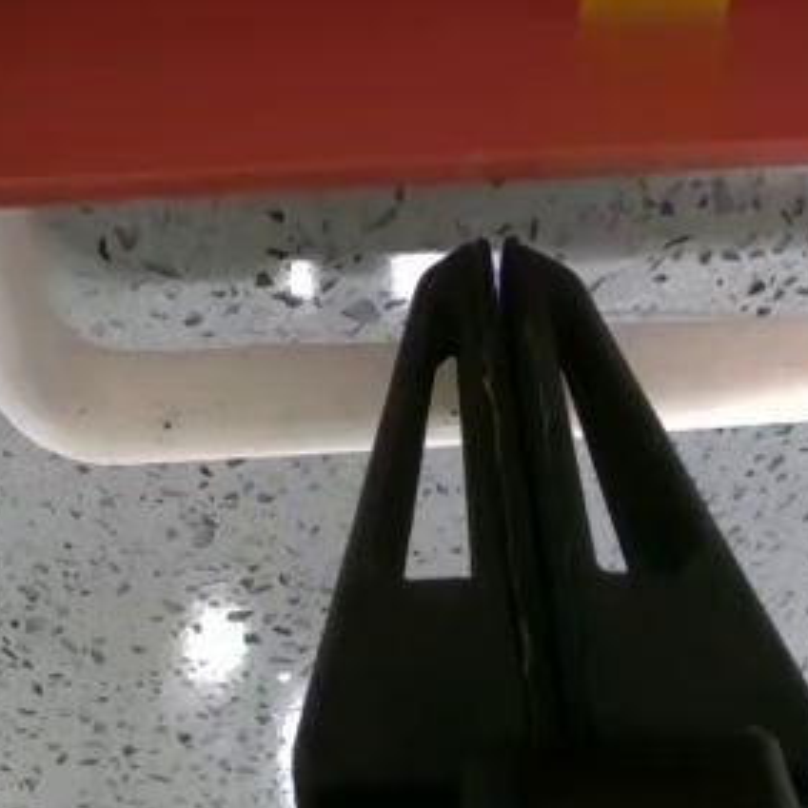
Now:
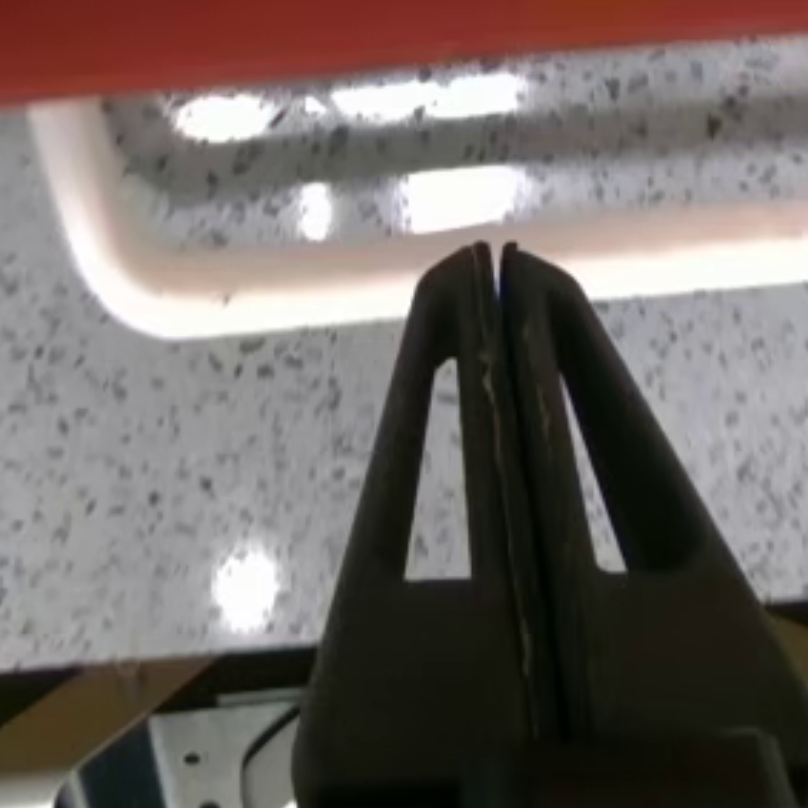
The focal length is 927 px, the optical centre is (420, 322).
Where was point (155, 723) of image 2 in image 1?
out of view
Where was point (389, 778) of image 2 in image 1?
on the gripper
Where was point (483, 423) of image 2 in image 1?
on the gripper
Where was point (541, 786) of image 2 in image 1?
on the gripper
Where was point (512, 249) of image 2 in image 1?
on the gripper
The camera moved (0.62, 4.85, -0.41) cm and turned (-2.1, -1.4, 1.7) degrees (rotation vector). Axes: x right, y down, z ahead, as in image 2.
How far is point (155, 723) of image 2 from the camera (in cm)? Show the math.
In image 1: out of view, so can't triangulate
Estimated depth: about 32.4 cm
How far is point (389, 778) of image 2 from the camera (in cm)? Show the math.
In image 1: it moves with the camera, so can't triangulate
Estimated depth: about 6.3 cm
